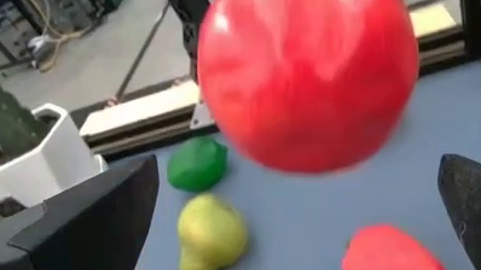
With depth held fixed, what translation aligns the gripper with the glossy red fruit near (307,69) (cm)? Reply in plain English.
The move is 0.2 cm right and 2.7 cm up.
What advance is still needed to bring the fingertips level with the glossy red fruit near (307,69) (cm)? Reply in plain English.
Approximately 1.7 cm.
